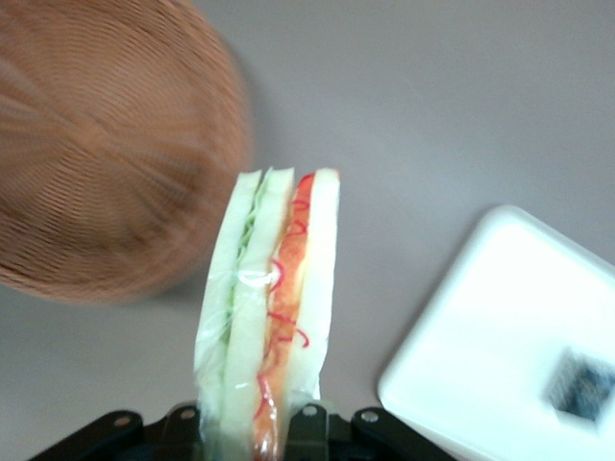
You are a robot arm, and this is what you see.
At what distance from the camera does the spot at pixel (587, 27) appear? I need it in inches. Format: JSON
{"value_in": 14.6}
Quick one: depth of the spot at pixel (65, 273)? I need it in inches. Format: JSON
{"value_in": 13.3}
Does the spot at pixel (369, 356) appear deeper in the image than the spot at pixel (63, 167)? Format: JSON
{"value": true}
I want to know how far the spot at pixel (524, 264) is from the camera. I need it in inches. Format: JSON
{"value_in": 16.0}
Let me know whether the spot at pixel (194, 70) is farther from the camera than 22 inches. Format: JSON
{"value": false}
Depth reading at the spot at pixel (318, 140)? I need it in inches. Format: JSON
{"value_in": 14.7}
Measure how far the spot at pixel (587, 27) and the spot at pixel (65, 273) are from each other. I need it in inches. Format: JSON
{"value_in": 21.8}
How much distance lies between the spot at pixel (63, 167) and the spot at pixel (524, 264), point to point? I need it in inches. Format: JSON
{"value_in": 19.0}
